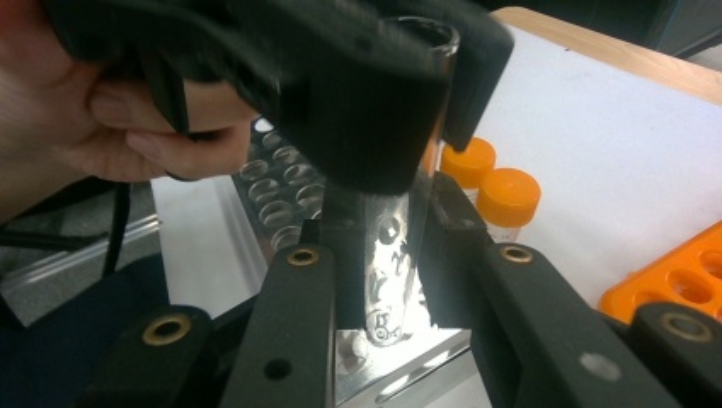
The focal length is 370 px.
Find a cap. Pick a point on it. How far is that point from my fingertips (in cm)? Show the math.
Where the fingertips would meet: at (389, 225), depth ≈ 11.2 cm
Cap: at (509, 191), depth ≈ 12.9 cm
Ahead = object depth − fingertip depth = 12.9 − 11.2 = 1.7 cm
Right of the fingertips ≈ 4.3 cm
Down from the fingertips ≈ -1.1 cm
Distance = √(ahead² + right² + down²) = √(1.7² + 4.3² + (-1.1)²) = 4.8 cm
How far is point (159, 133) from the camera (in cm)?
13.6
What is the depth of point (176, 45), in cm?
6.7
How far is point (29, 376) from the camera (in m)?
0.273
